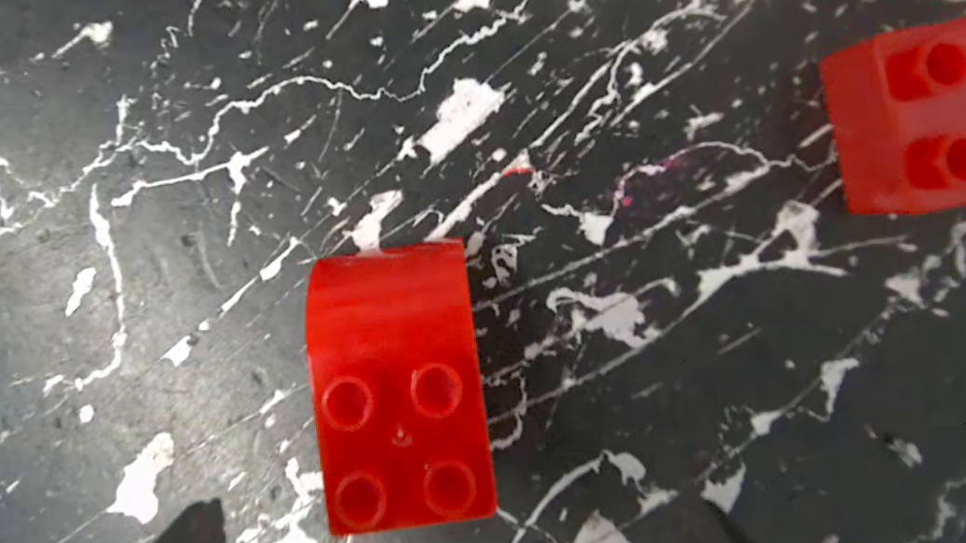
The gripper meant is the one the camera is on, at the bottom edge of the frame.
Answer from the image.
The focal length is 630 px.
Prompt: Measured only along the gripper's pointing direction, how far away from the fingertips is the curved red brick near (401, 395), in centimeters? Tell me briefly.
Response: Close to 1.0 cm.

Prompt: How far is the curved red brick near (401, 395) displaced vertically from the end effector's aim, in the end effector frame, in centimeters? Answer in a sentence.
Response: The curved red brick near (401, 395) is 1.7 cm up.

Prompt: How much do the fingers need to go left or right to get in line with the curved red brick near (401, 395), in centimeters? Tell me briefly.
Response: 0.9 cm left or so.

